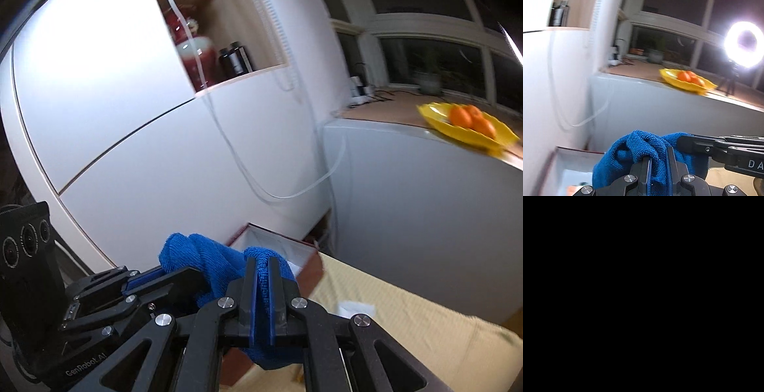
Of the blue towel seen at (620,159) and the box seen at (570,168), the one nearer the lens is the blue towel.
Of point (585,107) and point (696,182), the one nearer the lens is point (696,182).
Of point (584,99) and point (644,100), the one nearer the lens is point (584,99).
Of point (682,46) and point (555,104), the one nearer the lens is point (555,104).
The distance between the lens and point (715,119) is 68.3 centimetres.
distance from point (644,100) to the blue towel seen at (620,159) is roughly 53.7 centimetres
